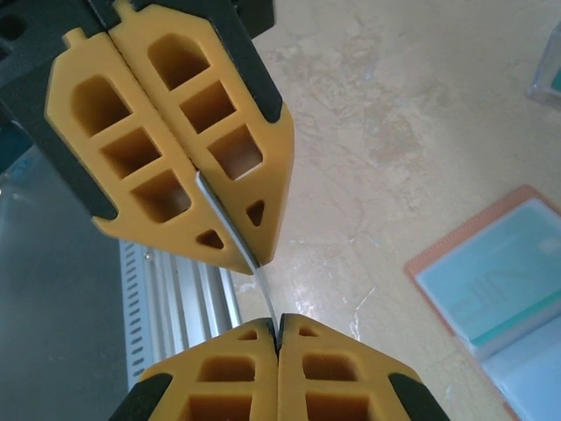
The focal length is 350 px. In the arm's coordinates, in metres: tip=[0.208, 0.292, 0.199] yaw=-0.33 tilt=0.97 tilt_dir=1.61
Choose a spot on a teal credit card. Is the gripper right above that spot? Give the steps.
Teal credit card: pixel (500, 278)
Going straight down, the gripper lands at: (403, 350)
Offset right in the picture ≈ 0.068 m
Offset up in the picture ≈ 0.042 m
Picture right, in the arm's axes = (cos(yaw), sin(yaw)) = (cos(-0.33), sin(-0.33)) = (0.946, -0.324)
Picture up, in the arm's axes = (-sin(yaw), cos(yaw)) = (0.324, 0.946)
Move = offset right × picture right + offset up × picture up = 0.068 × (0.946, -0.324) + 0.042 × (0.324, 0.946) = (0.078, 0.018) m
Target = tip + move = (0.208, 0.292) + (0.078, 0.018) = (0.286, 0.310) m
Distance to move = √(0.078² + 0.018²) = 0.080 m
Lined up (within 0.02 m)? 0.080 ≥ 0.02, so no
